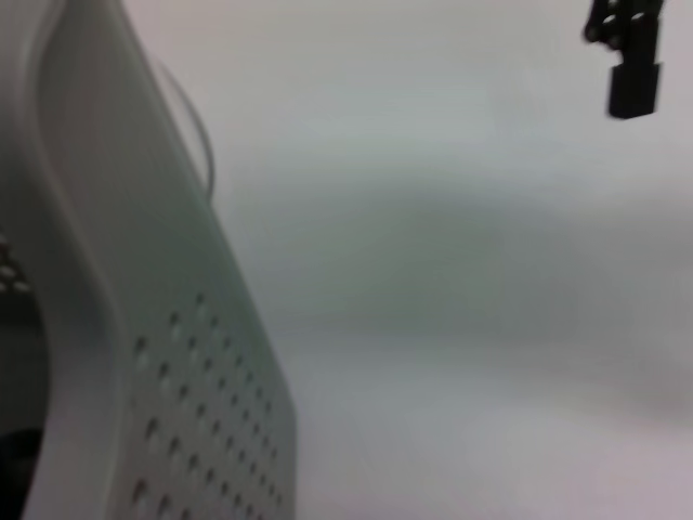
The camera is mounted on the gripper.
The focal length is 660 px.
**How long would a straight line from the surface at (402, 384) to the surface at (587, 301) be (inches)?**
About 3.1 inches, straight-line.

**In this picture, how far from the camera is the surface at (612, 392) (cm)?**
Looks like 23.8 centimeters.

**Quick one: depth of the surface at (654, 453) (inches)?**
I'd say 8.8 inches.

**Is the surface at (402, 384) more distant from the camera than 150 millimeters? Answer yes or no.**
Yes

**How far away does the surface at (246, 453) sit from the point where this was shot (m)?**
It's roughly 0.168 meters from the lens.

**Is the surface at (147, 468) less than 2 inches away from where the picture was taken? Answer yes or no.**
No

